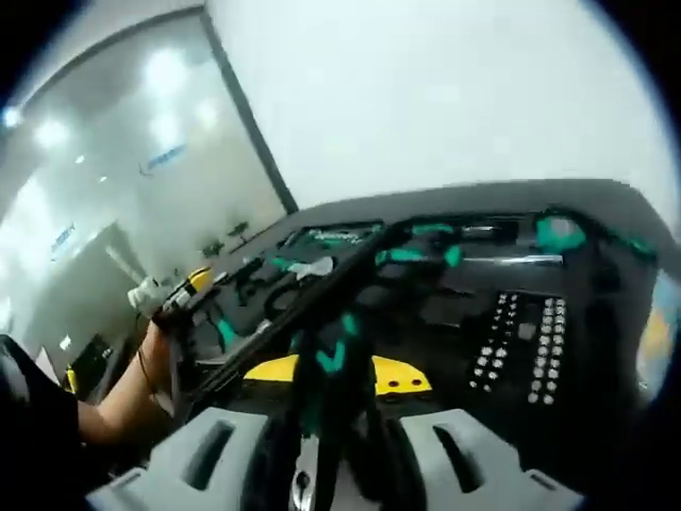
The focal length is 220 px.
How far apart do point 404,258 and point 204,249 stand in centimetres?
89.5

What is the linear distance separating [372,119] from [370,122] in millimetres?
13

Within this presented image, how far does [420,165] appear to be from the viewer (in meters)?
0.51

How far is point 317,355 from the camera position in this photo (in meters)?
0.16

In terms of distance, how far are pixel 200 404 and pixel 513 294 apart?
27.7cm

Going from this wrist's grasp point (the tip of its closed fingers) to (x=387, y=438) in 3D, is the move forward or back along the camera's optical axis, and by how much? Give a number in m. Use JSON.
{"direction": "back", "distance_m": 0.075}

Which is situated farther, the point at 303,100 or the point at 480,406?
the point at 303,100

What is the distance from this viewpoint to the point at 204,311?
0.34 meters

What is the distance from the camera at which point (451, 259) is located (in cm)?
19.1

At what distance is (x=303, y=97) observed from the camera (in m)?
0.61

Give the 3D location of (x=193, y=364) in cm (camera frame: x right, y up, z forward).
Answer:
(-17.6, -13.2, 20.9)

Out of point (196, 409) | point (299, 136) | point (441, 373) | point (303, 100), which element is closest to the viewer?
point (441, 373)

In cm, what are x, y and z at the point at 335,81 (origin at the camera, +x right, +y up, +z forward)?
(-0.6, 49.6, 50.0)

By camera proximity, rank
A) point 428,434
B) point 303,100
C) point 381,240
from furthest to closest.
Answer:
point 303,100 → point 381,240 → point 428,434

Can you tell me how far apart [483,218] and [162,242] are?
1030mm

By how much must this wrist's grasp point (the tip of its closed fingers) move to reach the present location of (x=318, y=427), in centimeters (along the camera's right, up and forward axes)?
(-2.2, -3.9, -3.0)

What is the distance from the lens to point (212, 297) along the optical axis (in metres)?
0.38

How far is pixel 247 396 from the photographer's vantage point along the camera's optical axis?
0.07 metres

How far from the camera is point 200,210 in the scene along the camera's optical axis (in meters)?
0.82

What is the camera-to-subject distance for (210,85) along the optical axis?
2.385ft

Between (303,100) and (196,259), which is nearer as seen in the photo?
(303,100)

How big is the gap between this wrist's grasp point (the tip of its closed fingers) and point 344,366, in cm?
2.5

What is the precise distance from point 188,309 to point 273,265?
0.22 m

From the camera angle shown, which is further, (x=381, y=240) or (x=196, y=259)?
(x=196, y=259)

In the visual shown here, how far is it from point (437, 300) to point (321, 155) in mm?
708

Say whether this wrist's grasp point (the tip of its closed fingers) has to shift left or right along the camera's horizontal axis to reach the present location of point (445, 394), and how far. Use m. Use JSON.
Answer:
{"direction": "right", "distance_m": 0.047}

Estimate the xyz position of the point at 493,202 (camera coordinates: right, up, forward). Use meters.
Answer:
(0.255, 0.088, 0.300)
